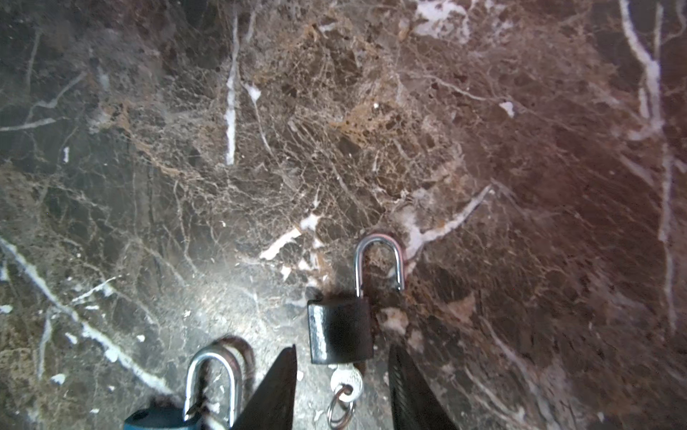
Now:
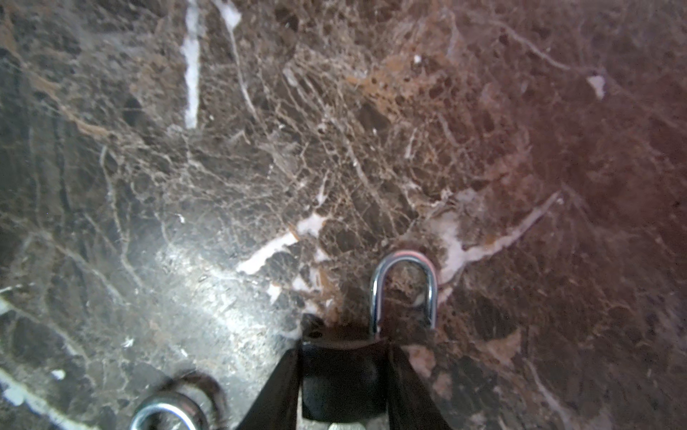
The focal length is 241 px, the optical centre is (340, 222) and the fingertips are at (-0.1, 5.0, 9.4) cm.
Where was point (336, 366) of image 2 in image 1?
[333, 318]
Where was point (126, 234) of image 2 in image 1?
[188, 237]
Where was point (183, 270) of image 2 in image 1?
[224, 259]
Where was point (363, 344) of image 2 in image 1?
[351, 302]
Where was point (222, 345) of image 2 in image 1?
[250, 313]
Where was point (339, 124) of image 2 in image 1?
[326, 152]
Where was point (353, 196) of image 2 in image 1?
[338, 200]
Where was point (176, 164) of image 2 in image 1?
[220, 188]
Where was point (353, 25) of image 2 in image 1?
[332, 89]
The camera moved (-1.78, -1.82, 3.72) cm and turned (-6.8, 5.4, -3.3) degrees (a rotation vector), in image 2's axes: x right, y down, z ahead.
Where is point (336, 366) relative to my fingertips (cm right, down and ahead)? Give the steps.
In image 1: (333, 318)
Lens distortion: small
Corrected for the turn = (333, 318) rotated by (6.8, -5.4, 3.3) degrees = (306, 286)
Shift in y = 286 - 366 = -80 px
Pixels from centre = 286 - 222 = 64 px
Depth = (focal length · move down - pixels from centre · move ahead) / shift = (241 · (-1.82) - 64 · 3.72) / (-80) = (-438.62 - 238.08) / (-80) = -676.7 / (-80) = 8.5 cm
Right of the camera ≈ -0.1 cm
Down from the camera ≈ 4.7 cm
Offset = (right, down, depth) - fingertips = (-0.1, 4.7, 8.5) - (-0.1, 5.0, 9.4) = (0.0, -0.3, -0.9) cm
Between the fingers? yes
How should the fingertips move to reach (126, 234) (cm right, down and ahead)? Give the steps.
In image 1: (188, 237)
Lens distortion: small
Corrected for the turn = (188, 237) rotated by (6.8, -5.4, 3.3) degrees = (154, 198)
Shift in y = 198 - 234 = -36 px
Pixels from centre = 198 - 222 = -24 px
Depth = (focal length · move down - pixels from centre · move ahead) / shift = (241 · (-1.82) - (-24) · 3.72) / (-36) = (-438.62 - (-89.28)) / (-36) = -349.34 / (-36) = 9.7 cm
Right of the camera = (x - centre x) · depth / focal length = (126 - 340) · 9.7 / 241 = -8.6 cm
Down from the camera = (y - centre y) · depth / focal length = (234 - 222) · 9.7 / 241 = 0.5 cm
Offset = (right, down, depth) - fingertips = (-8.6, 0.5, 9.7) - (-0.1, 5.0, 9.4) = (-8.5, -4.5, 0.3) cm
Between the fingers? no
